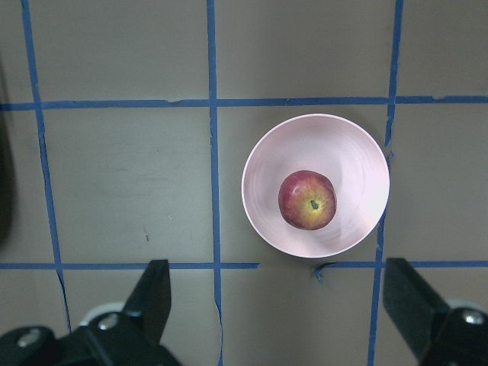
> Which word, right or left, makes 'the apple is not to the ___ of the gripper' false from the camera's view?
right
> Which sideways direction, right or left, would bring the gripper nearer to the apple as the camera sees it?
right
